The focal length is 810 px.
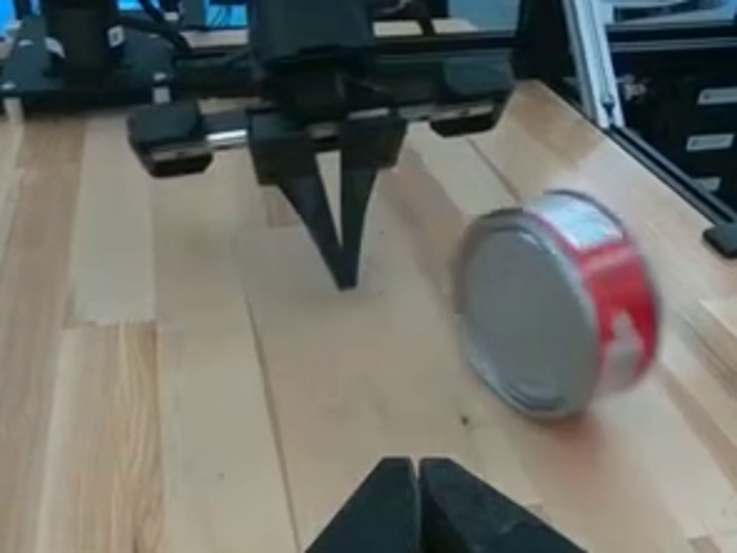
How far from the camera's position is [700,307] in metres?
0.401

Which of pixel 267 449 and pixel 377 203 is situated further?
pixel 377 203

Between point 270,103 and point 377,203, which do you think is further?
point 377,203

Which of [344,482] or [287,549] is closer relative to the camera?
[287,549]

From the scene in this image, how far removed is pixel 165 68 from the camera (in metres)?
0.619

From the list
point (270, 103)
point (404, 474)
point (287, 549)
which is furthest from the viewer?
point (270, 103)

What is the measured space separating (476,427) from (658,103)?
490mm

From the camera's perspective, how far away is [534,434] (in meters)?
0.319

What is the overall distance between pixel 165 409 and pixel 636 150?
1.256 ft

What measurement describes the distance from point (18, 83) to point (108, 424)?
367mm

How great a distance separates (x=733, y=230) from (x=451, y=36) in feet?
1.085

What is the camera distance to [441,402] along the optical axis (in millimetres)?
335

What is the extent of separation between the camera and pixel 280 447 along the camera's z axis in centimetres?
31.0

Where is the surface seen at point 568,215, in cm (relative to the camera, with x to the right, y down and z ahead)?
(7.3, -2.2, 29.9)

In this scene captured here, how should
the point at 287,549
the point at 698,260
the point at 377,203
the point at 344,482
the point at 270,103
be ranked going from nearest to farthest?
the point at 287,549
the point at 344,482
the point at 270,103
the point at 698,260
the point at 377,203

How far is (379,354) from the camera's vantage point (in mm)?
361

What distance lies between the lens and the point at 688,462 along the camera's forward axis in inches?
12.11

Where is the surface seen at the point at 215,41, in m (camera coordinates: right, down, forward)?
(-0.134, -0.203, 0.718)

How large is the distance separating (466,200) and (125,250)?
20.2 cm

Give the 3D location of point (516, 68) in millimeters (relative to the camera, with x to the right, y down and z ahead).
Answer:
(121, -169, 683)

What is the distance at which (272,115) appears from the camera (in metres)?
0.384

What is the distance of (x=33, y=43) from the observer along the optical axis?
0.639 m

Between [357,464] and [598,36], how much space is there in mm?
442
